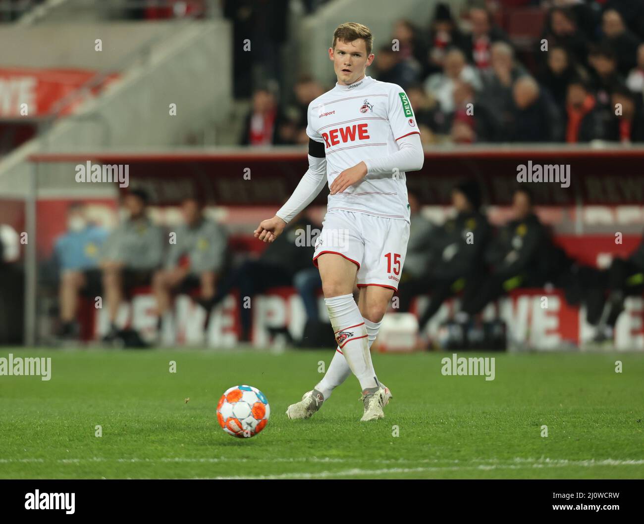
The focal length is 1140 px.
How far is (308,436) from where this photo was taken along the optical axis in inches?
229

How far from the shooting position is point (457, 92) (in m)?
15.9

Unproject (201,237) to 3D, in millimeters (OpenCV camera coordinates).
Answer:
(-1597, -323, 15164)

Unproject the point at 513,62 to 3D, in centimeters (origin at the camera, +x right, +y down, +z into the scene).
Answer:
(268, -279, 1595)

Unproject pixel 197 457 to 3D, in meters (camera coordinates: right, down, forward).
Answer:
(-0.56, 0.89, 5.18)

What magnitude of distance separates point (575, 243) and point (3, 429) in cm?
1000

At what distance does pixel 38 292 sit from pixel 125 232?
5.27 feet

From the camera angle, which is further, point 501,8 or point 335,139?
point 501,8

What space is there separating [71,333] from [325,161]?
953cm

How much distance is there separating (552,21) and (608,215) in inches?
129

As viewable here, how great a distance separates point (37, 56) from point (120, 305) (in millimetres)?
6778

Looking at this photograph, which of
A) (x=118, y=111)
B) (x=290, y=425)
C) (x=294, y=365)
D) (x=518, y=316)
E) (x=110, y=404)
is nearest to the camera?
(x=290, y=425)

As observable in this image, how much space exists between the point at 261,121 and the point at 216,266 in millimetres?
2525

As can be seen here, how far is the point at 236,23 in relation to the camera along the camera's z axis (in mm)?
18469

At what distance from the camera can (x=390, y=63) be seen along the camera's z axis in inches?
661

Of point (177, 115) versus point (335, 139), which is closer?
point (335, 139)

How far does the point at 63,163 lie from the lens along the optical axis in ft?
54.4

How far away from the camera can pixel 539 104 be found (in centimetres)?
1497

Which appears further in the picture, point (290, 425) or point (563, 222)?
point (563, 222)

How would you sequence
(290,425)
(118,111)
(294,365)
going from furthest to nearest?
(118,111) > (294,365) > (290,425)

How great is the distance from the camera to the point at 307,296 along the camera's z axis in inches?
562

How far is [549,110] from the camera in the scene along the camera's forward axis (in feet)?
49.0

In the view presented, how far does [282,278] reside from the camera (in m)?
15.0
